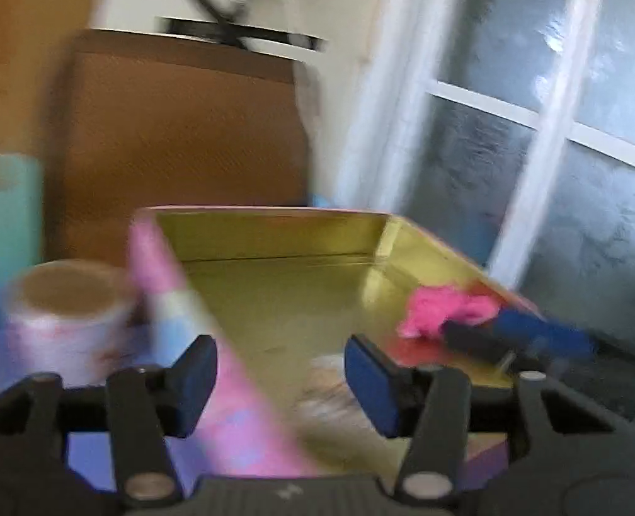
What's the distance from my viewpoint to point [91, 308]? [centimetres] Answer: 28 centimetres
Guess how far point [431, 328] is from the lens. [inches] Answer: 17 inches
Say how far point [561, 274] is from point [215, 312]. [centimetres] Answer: 41 centimetres
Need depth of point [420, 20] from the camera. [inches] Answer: 26 inches
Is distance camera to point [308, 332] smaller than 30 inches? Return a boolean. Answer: True
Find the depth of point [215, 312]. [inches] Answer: 15 inches
